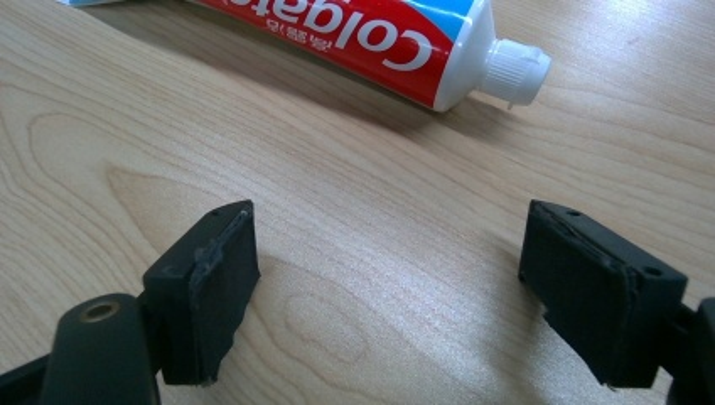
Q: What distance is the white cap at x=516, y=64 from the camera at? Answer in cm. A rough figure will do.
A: ~11 centimetres
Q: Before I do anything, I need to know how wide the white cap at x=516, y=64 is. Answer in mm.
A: ~18 millimetres
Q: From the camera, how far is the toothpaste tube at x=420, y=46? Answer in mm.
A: ~107 millimetres
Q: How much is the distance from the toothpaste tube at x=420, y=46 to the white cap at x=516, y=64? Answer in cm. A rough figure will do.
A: ~3 centimetres
